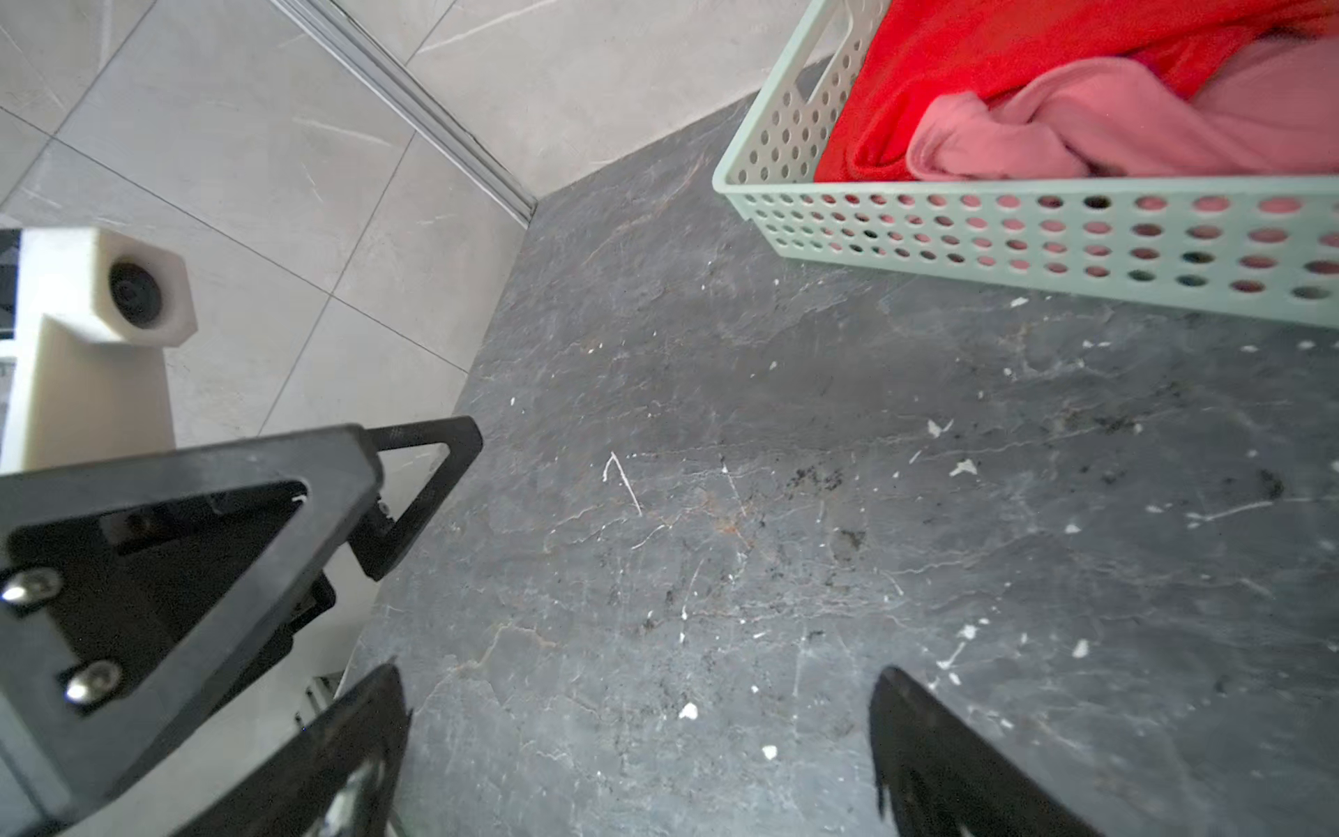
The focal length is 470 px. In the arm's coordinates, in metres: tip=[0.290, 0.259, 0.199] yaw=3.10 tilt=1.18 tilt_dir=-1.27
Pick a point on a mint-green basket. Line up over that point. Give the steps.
Mint-green basket: at (1016, 238)
Going straight down, the gripper lands at: (894, 720)
Offset right in the image ≈ 0.118 m
Offset up in the image ≈ 0.173 m
Image right, in the arm's axes = (cos(yaw), sin(yaw)) = (cos(3.10), sin(3.10)) = (-0.999, 0.042)
Image up, in the arm's axes = (-sin(yaw), cos(yaw)) = (-0.042, -0.999)
Move = offset right · image right + offset up · image up = 0.118 · (-0.999, 0.042) + 0.173 · (-0.042, -0.999) = (-0.125, -0.168) m
Goal = tip + move = (0.290, 0.259) + (-0.125, -0.168) = (0.165, 0.091) m
Distance to move = √((-0.125)² + (-0.168)²) = 0.209 m
Lined up before the move (within 0.02 m)? 0.209 ≥ 0.02, so no
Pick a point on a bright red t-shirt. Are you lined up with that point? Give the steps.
Bright red t-shirt: at (978, 64)
Going straight down, the gripper lands at: (894, 720)
Offset right in the image ≈ 0.129 m
Offset up in the image ≈ 0.232 m
Image right, in the arm's axes = (cos(yaw), sin(yaw)) = (cos(3.10), sin(3.10)) = (-0.999, 0.042)
Image up, in the arm's axes = (-sin(yaw), cos(yaw)) = (-0.042, -0.999)
Move = offset right · image right + offset up · image up = 0.129 · (-0.999, 0.042) + 0.232 · (-0.042, -0.999) = (-0.139, -0.226) m
Goal = tip + move = (0.290, 0.259) + (-0.139, -0.226) = (0.151, 0.033) m
Distance to move = √((-0.139)² + (-0.226)²) = 0.265 m
Lined up (within 0.02 m)? 0.265 ≥ 0.02, so no
